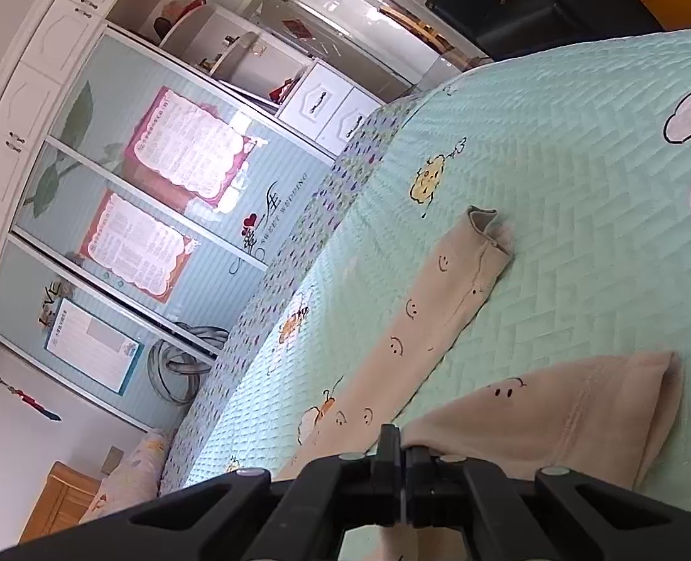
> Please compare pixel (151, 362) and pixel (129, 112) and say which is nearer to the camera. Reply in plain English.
Looks like pixel (129, 112).
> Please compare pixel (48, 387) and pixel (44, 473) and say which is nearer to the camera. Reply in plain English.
Looks like pixel (44, 473).
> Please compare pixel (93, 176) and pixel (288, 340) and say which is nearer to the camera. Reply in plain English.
Looks like pixel (288, 340).
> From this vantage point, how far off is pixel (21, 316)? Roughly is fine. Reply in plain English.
Looks like 9 ft.
